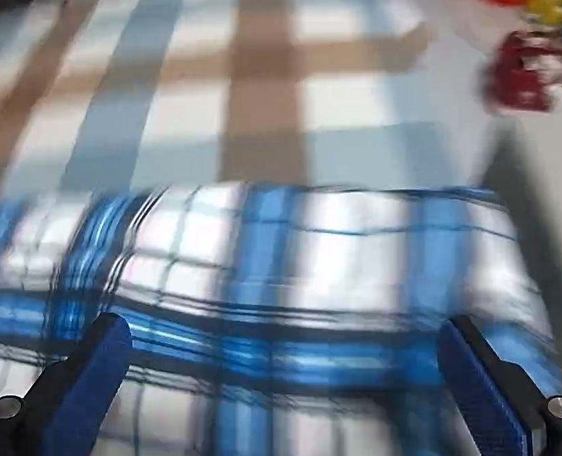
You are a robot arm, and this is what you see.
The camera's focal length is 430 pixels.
[INFO] deeper of the blue plaid shirt at pixel column 246, row 288 and the surface at column 67, row 142: the surface at column 67, row 142
[INFO] farther from viewpoint the tablecloth at pixel column 260, row 81 vs the surface at column 39, row 240: the tablecloth at pixel column 260, row 81
[INFO] depth of the surface at column 533, row 80: 81.2 centimeters
[INFO] camera range to the surface at column 377, row 19: 35.8 centimeters
[INFO] the surface at column 466, row 342 vs the surface at column 522, row 169 nearer: the surface at column 466, row 342
[INFO] lens-to-surface at column 432, row 133 distance: 26.7 centimeters
